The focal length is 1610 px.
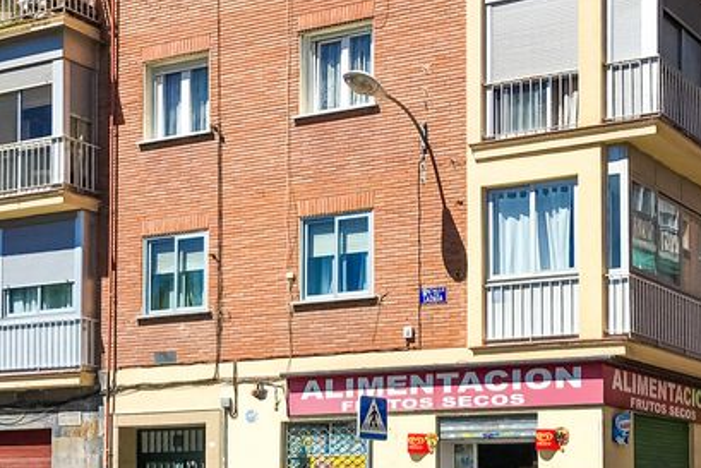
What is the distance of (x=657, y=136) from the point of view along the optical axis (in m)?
21.8

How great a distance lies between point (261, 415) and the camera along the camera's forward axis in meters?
24.9

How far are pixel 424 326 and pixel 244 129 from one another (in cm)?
462

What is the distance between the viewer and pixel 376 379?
23665 mm

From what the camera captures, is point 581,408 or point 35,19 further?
point 35,19

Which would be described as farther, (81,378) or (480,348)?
(81,378)

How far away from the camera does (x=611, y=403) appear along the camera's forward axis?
21.8m

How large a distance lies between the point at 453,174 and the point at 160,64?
6110 millimetres

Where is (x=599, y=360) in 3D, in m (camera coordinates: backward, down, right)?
(-21.67, 1.71, 3.34)

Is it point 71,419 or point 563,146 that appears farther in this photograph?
point 71,419

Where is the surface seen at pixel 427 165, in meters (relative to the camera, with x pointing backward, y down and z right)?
(-23.56, -1.00, 1.13)

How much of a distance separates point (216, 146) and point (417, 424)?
5751 millimetres

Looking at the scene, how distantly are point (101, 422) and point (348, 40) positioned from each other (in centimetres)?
748

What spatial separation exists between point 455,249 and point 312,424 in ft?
11.7

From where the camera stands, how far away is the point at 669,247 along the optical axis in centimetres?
2370

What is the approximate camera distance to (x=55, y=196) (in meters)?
26.6

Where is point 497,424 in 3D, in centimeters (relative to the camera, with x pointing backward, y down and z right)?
(-2265, 266, 206)

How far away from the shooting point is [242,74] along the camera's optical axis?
84.2ft

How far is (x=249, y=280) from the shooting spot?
25255mm

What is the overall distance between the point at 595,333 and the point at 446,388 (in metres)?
2.51

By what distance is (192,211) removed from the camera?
85.4ft
